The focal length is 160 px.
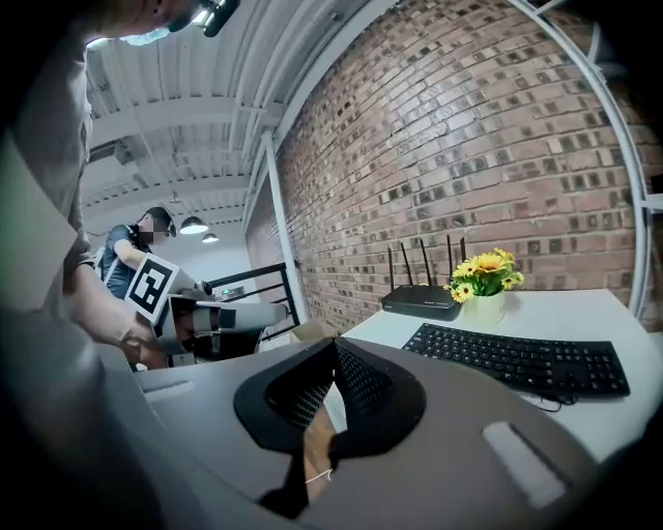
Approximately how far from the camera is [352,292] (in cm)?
107.6

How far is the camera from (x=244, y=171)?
270.0 centimetres

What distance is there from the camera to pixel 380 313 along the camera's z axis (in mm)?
528

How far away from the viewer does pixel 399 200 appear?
2.166ft

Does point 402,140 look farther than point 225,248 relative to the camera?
No

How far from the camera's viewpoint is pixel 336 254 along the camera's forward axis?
1147 millimetres

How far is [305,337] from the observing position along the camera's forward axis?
1315 millimetres

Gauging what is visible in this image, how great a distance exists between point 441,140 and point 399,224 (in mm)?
400

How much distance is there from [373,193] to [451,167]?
39.2 centimetres

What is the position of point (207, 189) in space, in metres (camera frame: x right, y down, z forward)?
(-2.443, -1.383, 2.407)

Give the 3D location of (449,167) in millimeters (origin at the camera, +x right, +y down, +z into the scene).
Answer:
(434, -350, 450)

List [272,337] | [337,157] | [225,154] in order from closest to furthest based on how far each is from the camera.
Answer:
[337,157] → [272,337] → [225,154]

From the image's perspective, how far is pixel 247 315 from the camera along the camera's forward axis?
0.15 m

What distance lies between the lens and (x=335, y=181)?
0.98 meters

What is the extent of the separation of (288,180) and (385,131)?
1229mm

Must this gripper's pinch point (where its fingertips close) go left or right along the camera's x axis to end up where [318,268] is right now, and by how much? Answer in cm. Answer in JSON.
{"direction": "left", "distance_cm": 12.3}

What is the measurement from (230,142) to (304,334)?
2.39 m

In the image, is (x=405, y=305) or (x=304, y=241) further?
(x=304, y=241)

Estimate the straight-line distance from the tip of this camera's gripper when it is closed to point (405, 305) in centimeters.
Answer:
43.2

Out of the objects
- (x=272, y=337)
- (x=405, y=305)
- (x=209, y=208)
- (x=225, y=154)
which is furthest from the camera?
(x=209, y=208)

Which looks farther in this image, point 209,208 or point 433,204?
point 209,208

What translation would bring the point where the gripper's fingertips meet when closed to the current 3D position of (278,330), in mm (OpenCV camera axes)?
(-649, 789, 1614)

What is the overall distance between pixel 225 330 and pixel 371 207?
2.690 ft

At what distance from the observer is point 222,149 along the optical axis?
172.2 cm

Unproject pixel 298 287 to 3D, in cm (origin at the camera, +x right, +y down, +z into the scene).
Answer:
(-35.6, 27.9, 159.5)

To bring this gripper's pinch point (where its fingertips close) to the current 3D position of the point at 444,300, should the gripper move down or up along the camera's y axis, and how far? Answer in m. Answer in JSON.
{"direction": "down", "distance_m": 0.064}

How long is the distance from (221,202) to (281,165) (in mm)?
2963
